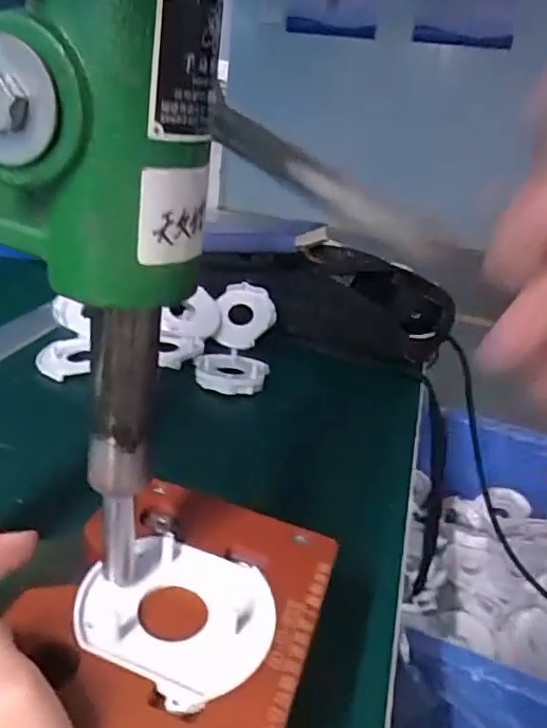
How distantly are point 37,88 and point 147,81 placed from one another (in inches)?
1.02

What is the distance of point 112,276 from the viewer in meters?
0.153

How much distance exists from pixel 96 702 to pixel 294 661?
6.5cm

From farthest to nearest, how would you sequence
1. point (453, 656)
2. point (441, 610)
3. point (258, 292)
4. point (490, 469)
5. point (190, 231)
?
1. point (490, 469)
2. point (441, 610)
3. point (258, 292)
4. point (453, 656)
5. point (190, 231)

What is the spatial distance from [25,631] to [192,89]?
0.586ft

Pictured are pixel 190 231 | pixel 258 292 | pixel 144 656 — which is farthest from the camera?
pixel 258 292

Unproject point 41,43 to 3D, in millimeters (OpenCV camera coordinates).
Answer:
(-53, -73, 129)

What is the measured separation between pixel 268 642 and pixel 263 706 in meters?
0.022

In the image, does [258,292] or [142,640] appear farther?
[258,292]

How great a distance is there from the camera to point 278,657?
0.212 m

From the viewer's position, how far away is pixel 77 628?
209 millimetres

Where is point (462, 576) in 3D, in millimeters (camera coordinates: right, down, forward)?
(234, 261, 784)

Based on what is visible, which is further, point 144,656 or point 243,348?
point 243,348

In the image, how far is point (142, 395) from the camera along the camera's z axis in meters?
0.185

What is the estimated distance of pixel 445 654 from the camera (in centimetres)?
51.2

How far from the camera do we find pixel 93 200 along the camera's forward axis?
0.144 m

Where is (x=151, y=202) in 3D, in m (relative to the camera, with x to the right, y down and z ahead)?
(-0.031, -0.041, 0.146)

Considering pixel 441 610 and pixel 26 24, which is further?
pixel 441 610

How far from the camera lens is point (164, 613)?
22.6 cm

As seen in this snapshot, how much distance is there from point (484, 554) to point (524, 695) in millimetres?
330

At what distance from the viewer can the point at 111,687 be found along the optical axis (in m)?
0.193

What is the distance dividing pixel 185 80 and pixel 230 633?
183 millimetres

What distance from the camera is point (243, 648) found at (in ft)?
0.704
